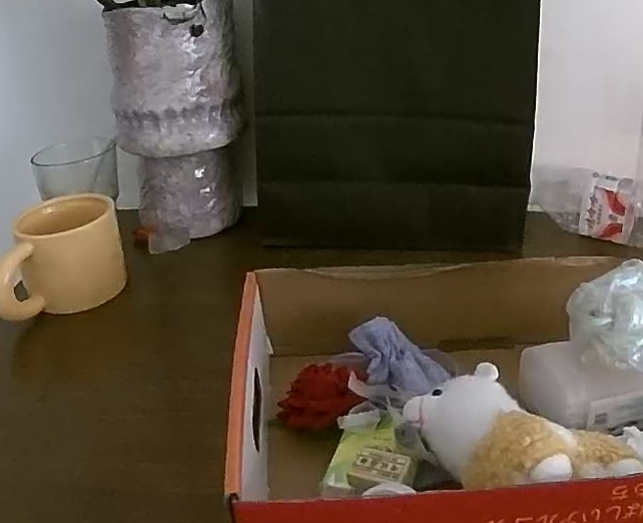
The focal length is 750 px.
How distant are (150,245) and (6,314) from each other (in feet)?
0.61

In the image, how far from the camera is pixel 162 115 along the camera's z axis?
69.3 centimetres

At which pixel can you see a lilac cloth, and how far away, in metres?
(396, 355), 0.498 metres

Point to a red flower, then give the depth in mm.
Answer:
(312,395), 456 mm

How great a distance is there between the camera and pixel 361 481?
1.278 feet

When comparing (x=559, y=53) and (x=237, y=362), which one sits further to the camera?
(x=559, y=53)

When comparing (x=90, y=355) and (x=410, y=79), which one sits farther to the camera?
(x=410, y=79)

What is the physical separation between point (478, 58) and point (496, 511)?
1.422 ft

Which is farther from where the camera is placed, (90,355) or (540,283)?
(90,355)

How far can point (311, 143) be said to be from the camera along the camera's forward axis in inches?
27.19

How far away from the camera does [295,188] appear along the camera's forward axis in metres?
0.71

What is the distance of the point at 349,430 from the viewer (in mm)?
431

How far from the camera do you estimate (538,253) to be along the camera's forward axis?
0.70 meters

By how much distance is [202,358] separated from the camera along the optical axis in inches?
22.16

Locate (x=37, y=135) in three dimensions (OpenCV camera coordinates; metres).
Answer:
(-0.342, -0.160, 0.854)

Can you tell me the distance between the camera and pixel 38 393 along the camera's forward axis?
0.53m

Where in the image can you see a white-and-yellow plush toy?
(511, 435)

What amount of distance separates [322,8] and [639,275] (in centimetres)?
36.9

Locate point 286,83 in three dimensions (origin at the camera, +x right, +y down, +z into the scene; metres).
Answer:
(-0.032, -0.163, 0.669)

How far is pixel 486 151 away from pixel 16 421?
461 millimetres
